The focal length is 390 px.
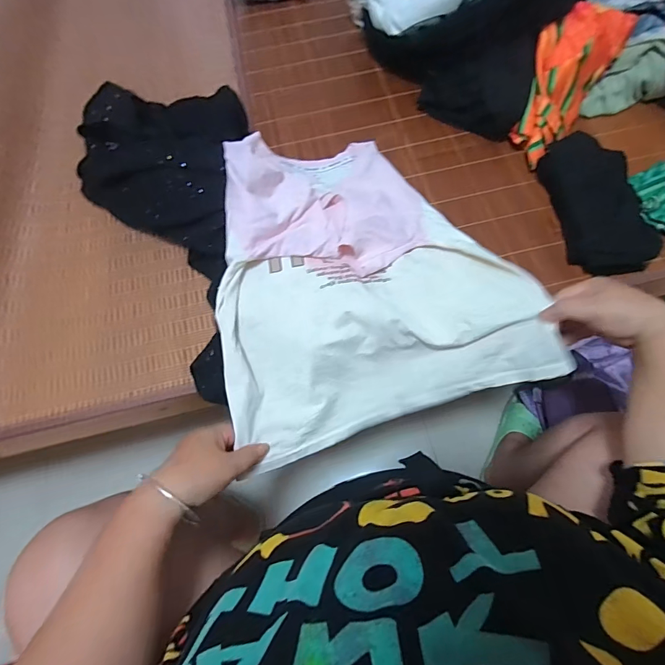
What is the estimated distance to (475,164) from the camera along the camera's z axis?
59.4cm

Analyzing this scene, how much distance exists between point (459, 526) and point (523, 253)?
1.289 feet

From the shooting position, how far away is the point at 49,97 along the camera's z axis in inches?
29.58

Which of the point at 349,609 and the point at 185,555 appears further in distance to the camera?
the point at 185,555

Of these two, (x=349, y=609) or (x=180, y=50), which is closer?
(x=349, y=609)

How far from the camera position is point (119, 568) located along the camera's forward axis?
33.5 cm

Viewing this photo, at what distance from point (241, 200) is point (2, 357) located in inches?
14.72

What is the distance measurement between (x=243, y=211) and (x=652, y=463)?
0.50 meters

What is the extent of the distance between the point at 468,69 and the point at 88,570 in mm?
783

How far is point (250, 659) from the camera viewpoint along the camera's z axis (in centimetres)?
21.3

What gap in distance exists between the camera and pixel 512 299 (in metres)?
0.44

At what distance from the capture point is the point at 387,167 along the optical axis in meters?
0.59

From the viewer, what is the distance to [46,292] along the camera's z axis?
595 mm

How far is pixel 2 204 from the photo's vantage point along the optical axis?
2.036ft

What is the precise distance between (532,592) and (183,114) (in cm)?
72.6

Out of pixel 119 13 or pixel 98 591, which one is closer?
pixel 98 591

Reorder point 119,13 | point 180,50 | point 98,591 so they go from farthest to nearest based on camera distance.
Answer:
point 119,13 > point 180,50 > point 98,591

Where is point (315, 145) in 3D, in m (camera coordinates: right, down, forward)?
(-0.025, -0.324, 0.656)

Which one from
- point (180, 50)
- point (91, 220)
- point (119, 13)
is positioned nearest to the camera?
point (91, 220)

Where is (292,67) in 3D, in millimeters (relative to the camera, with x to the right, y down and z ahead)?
(-74, -525, 749)

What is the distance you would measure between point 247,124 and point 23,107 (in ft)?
1.30

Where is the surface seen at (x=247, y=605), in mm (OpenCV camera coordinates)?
(-48, 161, 244)

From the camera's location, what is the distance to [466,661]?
0.19m
